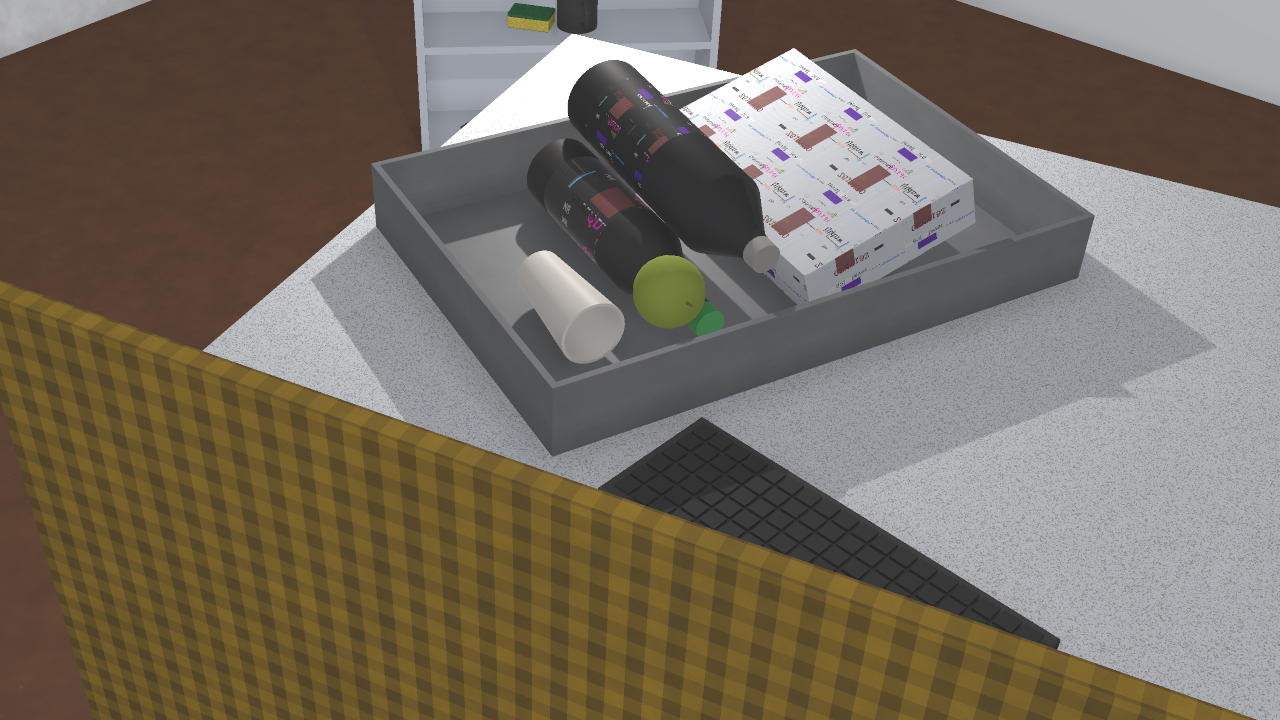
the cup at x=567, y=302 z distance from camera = 1.3 metres
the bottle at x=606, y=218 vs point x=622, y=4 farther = point x=622, y=4
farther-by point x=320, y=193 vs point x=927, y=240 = 1.7 metres
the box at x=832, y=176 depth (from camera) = 1.5 metres
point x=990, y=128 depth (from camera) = 3.5 metres
